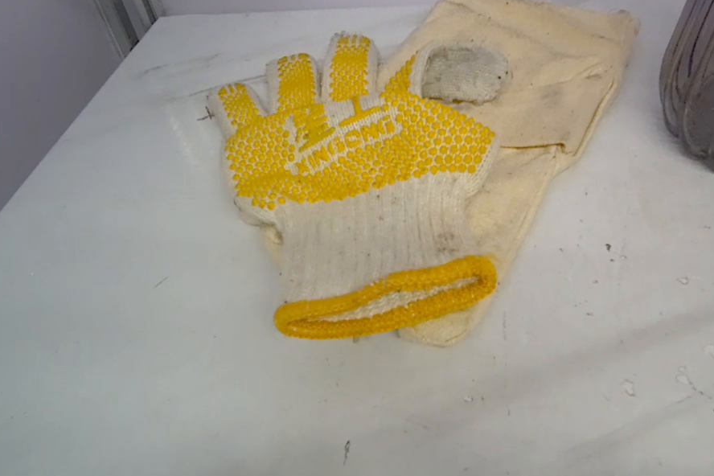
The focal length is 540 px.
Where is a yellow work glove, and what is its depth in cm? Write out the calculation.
Position in the image: (359, 170)
Edges: (253, 220), (492, 142)
Size in the image = √((492 - 253)² + (220 - 142)²) = 251 px
True size ≈ 10.1 cm
Distance = focal length · true size / size in the image = 540 · 10.1 / 251 = 21.7 cm
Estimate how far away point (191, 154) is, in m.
0.291
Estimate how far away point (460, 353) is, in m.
0.197
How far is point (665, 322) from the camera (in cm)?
19.8
